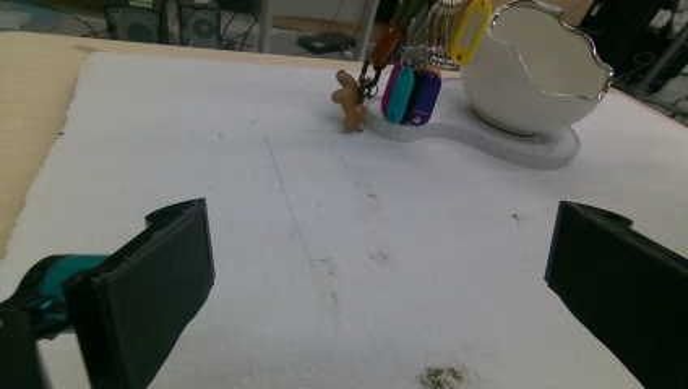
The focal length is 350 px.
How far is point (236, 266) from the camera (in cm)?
18.4
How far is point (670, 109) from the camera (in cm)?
236.6
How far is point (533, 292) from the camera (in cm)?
21.7
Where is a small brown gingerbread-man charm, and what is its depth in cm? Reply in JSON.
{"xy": [344, 96], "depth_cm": 30.2}
